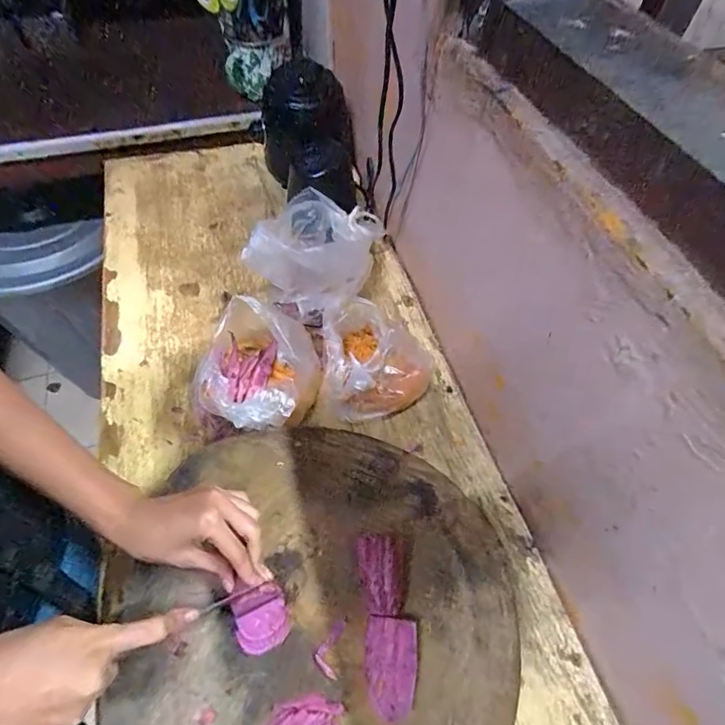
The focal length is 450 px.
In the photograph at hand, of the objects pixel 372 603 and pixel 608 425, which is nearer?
pixel 608 425

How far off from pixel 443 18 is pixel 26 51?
69.3 centimetres

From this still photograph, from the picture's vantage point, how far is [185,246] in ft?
2.336

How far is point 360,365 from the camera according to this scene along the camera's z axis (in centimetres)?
54.2

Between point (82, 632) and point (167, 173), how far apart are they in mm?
715

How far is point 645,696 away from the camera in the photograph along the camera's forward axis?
36.0cm

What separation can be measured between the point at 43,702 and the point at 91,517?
0.121 metres

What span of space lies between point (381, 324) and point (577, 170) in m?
0.306

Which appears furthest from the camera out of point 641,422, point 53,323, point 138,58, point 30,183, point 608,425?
point 53,323

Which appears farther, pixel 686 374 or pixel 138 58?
pixel 138 58

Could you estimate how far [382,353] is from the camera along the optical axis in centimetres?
53.5

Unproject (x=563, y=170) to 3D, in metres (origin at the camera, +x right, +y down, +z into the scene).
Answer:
(0.138, -0.132, 0.307)

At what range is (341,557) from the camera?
426 millimetres

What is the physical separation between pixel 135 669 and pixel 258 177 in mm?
713

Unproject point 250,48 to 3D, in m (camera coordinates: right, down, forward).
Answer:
(-0.193, -0.542, 0.779)

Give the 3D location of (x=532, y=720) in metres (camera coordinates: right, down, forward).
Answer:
(0.152, 0.320, 0.402)

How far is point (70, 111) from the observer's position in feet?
2.485

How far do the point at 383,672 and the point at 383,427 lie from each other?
0.856 feet

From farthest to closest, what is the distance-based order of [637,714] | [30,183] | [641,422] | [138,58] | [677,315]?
[30,183] > [138,58] > [637,714] > [641,422] > [677,315]

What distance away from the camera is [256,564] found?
1.278 ft

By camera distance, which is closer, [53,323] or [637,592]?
[637,592]

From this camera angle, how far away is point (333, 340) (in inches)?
21.31

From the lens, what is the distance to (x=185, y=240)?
71.6 cm
